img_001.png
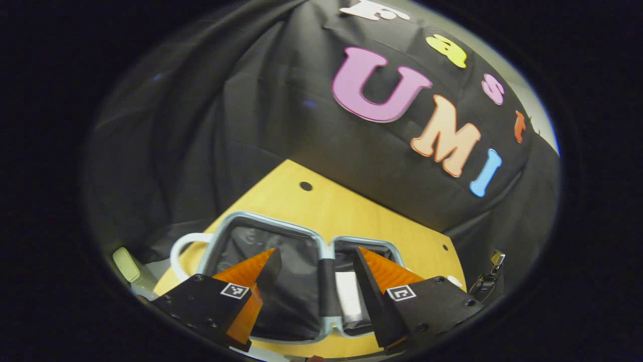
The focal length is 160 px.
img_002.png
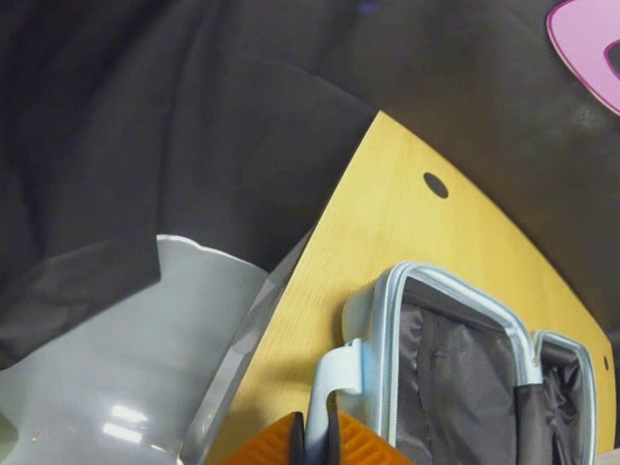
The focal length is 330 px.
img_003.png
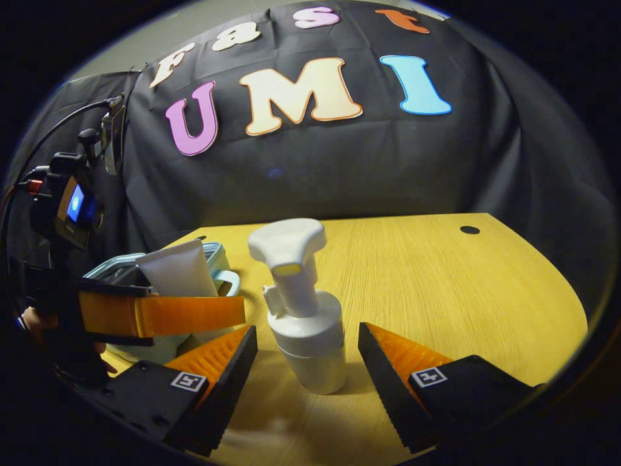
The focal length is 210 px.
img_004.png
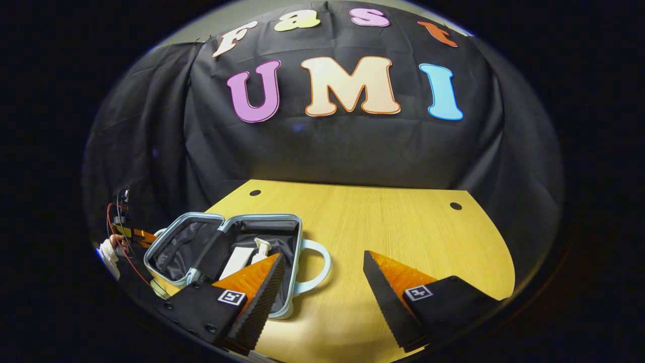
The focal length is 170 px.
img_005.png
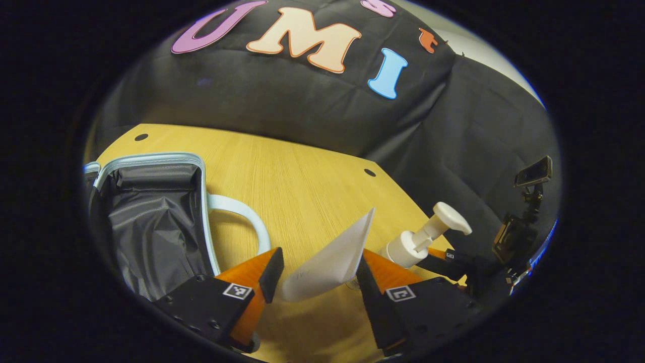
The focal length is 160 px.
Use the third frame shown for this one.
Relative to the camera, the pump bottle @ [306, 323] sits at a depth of 0.101 metres.
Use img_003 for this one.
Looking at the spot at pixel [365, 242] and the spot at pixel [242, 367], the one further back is the spot at pixel [365, 242].
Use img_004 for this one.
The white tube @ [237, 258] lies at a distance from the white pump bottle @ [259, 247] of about 0.078 metres.
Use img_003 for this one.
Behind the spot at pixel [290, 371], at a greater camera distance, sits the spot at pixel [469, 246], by 0.170 metres.
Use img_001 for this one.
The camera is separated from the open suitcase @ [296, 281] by 0.256 metres.
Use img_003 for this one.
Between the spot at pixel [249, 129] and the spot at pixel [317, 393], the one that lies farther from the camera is the spot at pixel [249, 129].
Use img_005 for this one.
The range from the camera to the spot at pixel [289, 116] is 0.500 metres.
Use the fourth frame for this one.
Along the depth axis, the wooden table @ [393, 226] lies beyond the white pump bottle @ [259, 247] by 0.067 metres.
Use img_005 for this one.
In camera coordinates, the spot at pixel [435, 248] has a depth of 0.345 metres.
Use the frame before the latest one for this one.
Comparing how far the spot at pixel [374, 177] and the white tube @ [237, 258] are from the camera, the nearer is the white tube @ [237, 258].
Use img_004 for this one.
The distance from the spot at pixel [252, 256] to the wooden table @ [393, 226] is 0.422 metres.
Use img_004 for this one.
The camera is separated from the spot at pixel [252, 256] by 0.361 metres.
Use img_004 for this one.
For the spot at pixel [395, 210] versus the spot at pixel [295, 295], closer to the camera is the spot at pixel [295, 295].
